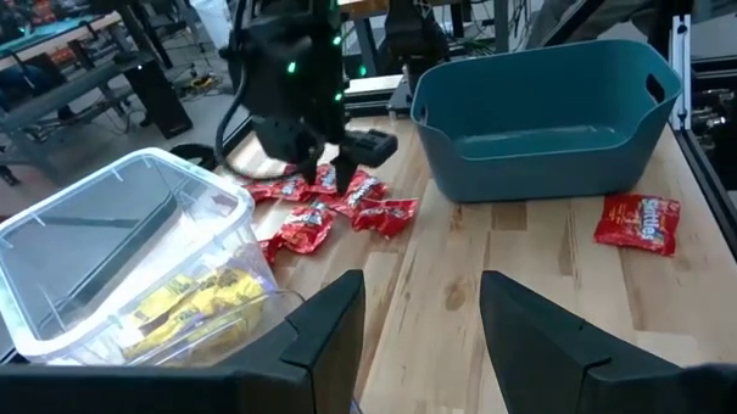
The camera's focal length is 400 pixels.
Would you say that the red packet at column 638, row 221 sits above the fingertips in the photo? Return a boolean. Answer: true
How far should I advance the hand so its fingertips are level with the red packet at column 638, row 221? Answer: 292 mm
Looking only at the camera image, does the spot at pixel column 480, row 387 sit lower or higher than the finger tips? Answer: lower
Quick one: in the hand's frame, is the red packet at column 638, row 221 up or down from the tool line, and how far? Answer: 83 mm down
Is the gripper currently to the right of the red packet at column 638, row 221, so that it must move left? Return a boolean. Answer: false
